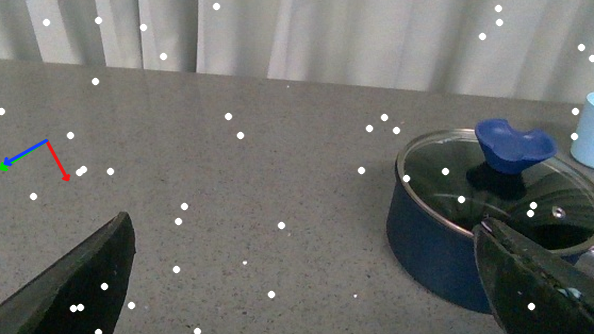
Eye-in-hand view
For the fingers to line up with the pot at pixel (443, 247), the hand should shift 13.7 centimeters right.
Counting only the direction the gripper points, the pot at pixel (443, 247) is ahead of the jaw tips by 17.3 centimeters.
